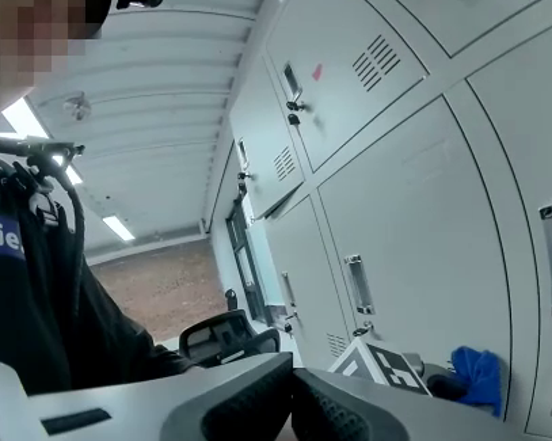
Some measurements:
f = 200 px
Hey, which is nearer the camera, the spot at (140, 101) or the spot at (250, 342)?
The spot at (250, 342)

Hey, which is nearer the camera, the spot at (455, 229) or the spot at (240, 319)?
The spot at (455, 229)

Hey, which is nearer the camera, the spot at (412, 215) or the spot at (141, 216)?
The spot at (412, 215)

